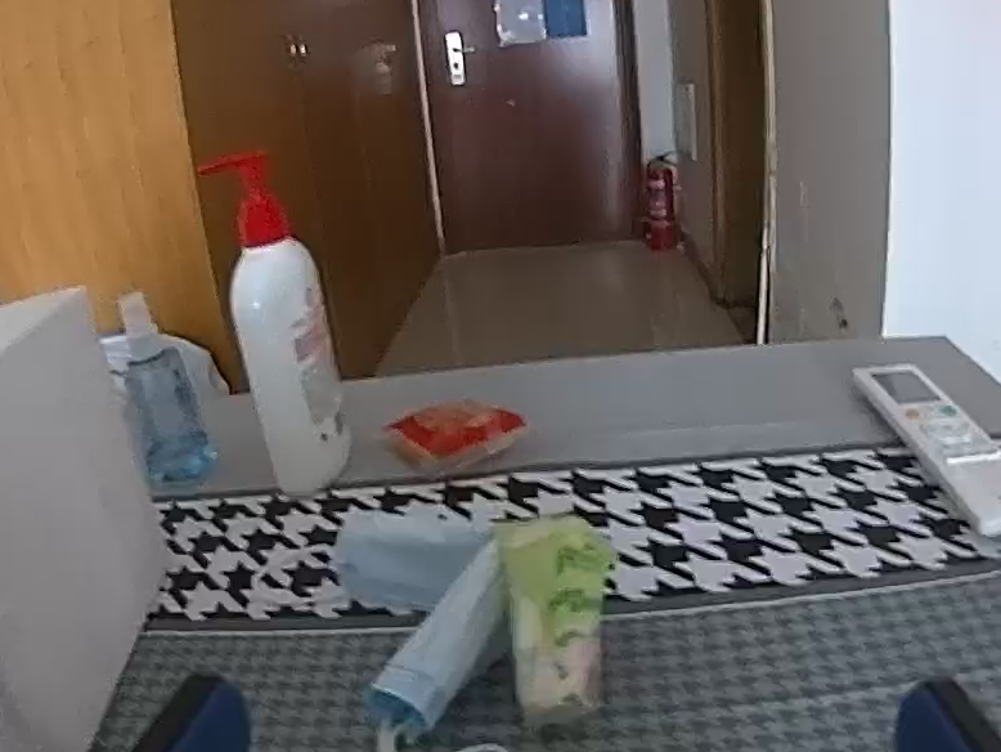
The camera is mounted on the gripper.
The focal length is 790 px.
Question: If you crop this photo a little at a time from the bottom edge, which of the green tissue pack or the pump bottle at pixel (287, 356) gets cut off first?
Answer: the green tissue pack

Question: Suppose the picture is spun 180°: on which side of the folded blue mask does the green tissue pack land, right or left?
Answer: left

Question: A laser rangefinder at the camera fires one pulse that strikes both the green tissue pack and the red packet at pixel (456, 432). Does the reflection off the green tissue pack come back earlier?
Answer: yes

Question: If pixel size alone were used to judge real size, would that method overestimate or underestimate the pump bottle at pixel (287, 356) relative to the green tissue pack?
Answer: underestimate

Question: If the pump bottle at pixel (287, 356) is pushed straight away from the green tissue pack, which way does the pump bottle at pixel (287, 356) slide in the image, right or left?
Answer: left

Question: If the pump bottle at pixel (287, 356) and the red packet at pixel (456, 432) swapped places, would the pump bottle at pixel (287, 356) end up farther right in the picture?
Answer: yes

